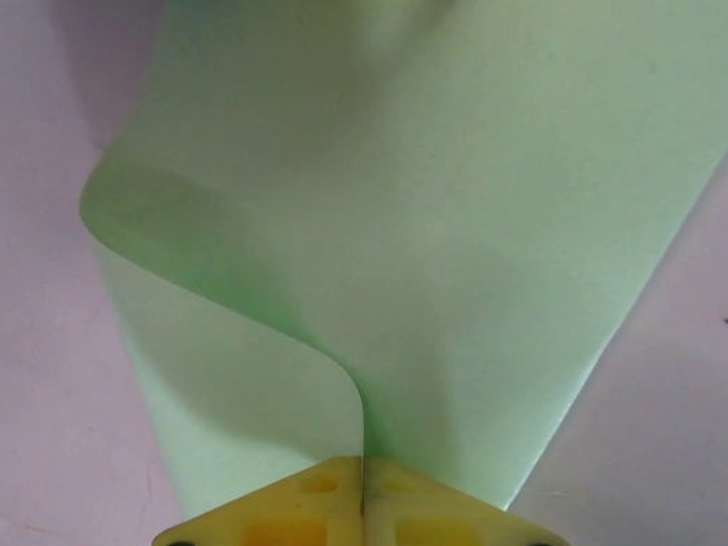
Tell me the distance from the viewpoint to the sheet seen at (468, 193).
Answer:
3.4 inches
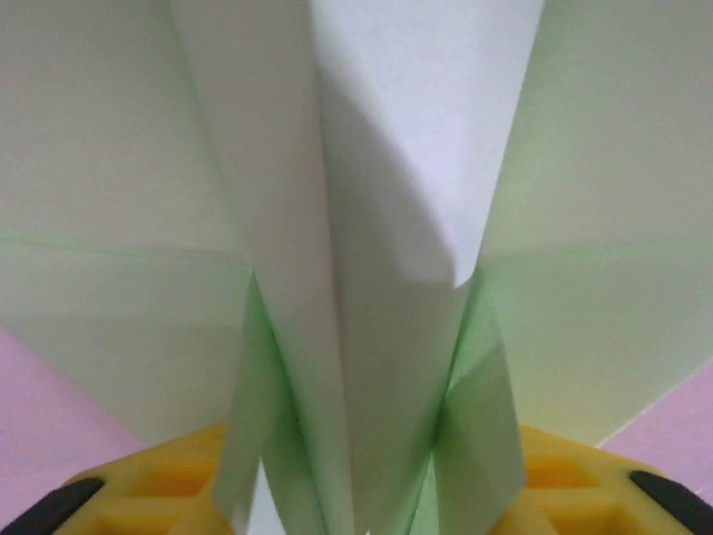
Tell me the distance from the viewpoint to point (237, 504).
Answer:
2.5 inches
